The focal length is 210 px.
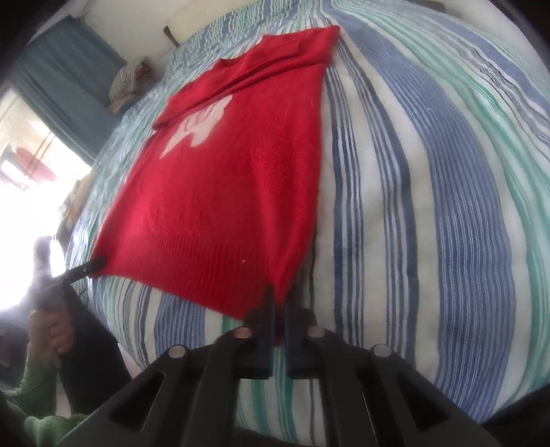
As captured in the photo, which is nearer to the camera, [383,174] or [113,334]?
[383,174]

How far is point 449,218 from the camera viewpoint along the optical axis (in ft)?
0.276

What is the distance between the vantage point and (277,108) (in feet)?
0.560

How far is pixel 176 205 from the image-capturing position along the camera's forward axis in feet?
0.560

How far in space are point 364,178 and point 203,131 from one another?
0.648 ft

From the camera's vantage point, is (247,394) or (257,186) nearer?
(247,394)

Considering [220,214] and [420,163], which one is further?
[220,214]

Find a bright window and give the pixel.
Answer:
(24, 165)

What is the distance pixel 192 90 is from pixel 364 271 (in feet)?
1.442

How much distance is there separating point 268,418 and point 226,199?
0.152m

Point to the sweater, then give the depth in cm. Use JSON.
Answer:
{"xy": [234, 186], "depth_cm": 15.0}

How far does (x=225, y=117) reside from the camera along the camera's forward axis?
0.209 metres

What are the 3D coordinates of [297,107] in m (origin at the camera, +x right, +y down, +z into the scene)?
(0.017, -0.111, 0.159)

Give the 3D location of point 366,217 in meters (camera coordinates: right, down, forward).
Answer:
(0.047, -0.010, 0.105)

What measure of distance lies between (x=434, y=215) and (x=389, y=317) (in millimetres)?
57

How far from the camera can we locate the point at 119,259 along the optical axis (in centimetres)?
20.1

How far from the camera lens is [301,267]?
0.113 meters

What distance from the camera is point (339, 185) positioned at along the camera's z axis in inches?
4.68

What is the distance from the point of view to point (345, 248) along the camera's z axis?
10.5 centimetres
